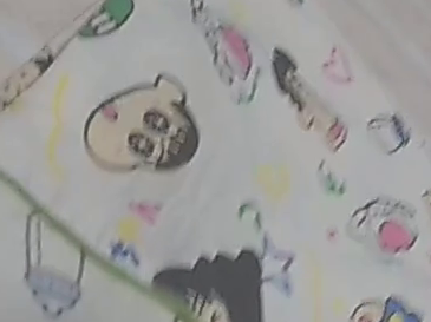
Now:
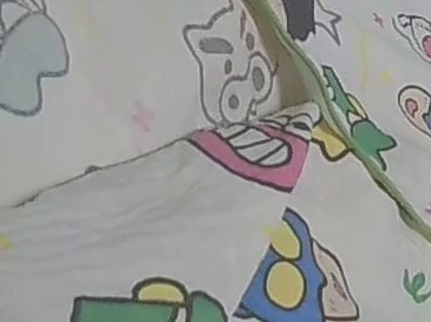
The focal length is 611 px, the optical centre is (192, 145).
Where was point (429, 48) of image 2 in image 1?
[385, 238]
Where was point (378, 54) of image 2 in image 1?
[331, 280]
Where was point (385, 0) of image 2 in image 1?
[340, 201]
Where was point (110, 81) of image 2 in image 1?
out of view
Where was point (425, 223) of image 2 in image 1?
out of view
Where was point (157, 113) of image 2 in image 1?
out of view
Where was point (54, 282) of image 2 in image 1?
out of view
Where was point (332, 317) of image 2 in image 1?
out of view
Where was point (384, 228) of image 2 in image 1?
out of view
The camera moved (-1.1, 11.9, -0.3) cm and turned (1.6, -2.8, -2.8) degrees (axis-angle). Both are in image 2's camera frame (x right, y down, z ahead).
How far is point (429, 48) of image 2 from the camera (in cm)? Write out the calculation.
Same point in image 1: (385, 238)
Lens distortion: too large to triangulate
Depth by eye ≈ 32.0 cm
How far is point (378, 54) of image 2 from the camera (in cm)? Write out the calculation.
Same point in image 1: (331, 280)
Lens distortion: too large to triangulate
Depth by eye ≈ 27.5 cm
